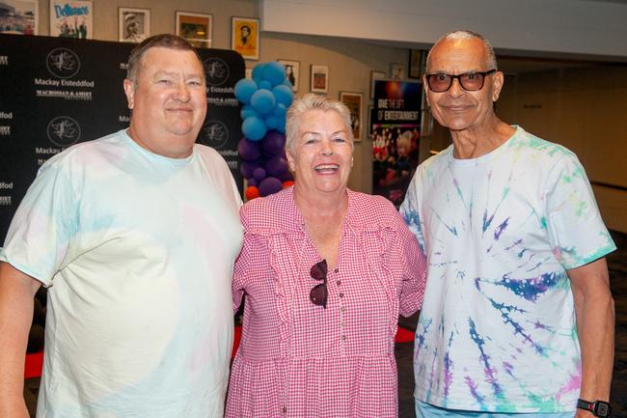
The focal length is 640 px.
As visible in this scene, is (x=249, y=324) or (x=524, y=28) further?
(x=524, y=28)

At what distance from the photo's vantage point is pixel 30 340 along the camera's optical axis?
453cm

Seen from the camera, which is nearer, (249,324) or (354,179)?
(249,324)

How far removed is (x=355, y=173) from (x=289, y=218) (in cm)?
636

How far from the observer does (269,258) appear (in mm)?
2047

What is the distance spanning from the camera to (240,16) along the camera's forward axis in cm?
709

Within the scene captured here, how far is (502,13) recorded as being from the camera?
27.8 feet

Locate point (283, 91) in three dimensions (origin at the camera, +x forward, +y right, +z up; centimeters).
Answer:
(530, -25, 97)

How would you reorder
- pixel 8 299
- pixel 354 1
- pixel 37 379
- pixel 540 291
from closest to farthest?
1. pixel 8 299
2. pixel 540 291
3. pixel 37 379
4. pixel 354 1

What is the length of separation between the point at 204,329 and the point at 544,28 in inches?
328

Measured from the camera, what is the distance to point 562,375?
1921 millimetres

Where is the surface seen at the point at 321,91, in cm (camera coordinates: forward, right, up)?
(790, 10, 145)

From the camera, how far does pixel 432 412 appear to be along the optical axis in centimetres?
208

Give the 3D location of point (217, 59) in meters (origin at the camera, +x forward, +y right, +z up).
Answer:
(4.84, -0.72, 1.13)

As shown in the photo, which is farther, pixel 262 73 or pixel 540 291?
pixel 262 73

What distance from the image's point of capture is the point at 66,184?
1.63 metres

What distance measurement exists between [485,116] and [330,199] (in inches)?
22.0

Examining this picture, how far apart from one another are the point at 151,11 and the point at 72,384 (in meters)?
5.66

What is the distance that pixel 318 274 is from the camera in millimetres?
2016

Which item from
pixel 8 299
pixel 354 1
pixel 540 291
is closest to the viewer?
pixel 8 299

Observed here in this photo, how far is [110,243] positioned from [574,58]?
9.62 m

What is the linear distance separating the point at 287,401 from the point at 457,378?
526mm

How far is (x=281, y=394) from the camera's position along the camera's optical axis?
198 cm
